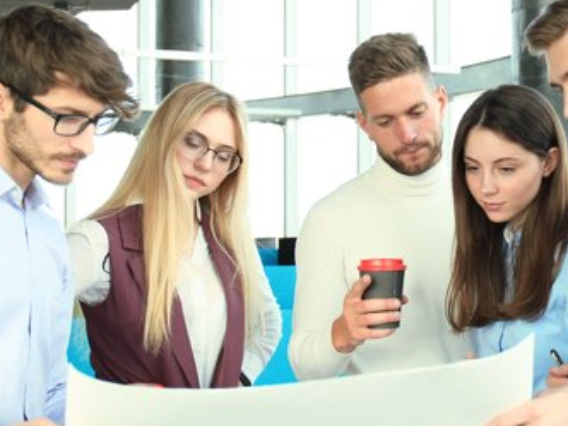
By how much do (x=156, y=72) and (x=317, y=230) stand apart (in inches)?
305

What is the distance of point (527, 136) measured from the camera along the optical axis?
5.74ft

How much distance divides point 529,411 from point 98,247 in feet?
3.14

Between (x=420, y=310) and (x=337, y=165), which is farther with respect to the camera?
(x=337, y=165)

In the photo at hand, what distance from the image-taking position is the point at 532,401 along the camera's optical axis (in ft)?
3.86

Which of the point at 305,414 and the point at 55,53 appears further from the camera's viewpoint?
the point at 55,53

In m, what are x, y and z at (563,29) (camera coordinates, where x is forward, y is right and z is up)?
(1.44, 0.41, 0.27)

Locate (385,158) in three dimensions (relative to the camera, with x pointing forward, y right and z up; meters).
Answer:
(2.03, 0.21, 0.11)

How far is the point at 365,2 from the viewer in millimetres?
11184

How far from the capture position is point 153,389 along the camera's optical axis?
1.13 metres

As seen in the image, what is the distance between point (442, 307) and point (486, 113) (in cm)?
40

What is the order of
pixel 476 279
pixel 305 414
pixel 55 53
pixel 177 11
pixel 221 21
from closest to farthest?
1. pixel 305 414
2. pixel 55 53
3. pixel 476 279
4. pixel 177 11
5. pixel 221 21

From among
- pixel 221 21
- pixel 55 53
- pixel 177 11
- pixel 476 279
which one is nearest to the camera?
pixel 55 53

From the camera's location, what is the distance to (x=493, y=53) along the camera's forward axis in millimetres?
10014

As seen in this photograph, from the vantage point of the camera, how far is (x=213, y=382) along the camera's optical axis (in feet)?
6.40

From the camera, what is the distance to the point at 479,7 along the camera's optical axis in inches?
398

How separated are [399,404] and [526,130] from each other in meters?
0.78

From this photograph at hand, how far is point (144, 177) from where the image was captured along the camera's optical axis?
1962 millimetres

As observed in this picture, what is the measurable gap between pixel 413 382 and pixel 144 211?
939 mm

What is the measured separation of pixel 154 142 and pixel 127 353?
0.42 metres

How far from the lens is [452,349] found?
190cm

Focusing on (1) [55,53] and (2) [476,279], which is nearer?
(1) [55,53]

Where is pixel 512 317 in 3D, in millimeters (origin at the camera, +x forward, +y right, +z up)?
(1678, 397, -181)
